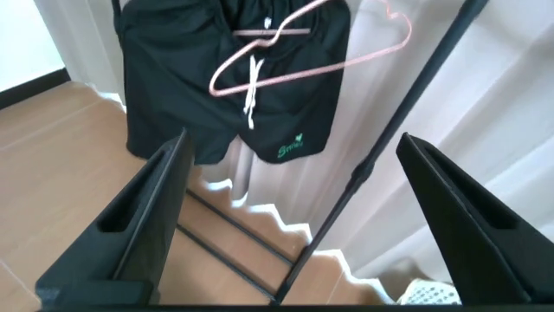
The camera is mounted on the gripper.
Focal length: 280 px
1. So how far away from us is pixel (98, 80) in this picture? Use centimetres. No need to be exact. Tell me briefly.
Looking through the camera, pixel (98, 80) is about 163 cm away.
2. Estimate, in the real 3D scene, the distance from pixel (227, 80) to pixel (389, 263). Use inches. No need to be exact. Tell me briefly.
From pixel (227, 80) to pixel (389, 263) it is 37 in.
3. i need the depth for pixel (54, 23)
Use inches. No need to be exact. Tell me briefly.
The camera sees pixel (54, 23) at a depth of 55 in.
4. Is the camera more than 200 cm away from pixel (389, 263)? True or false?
false
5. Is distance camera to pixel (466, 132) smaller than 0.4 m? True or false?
false
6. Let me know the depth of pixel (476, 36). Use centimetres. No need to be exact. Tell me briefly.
Seen from the camera, pixel (476, 36) lies at a depth of 49 cm.
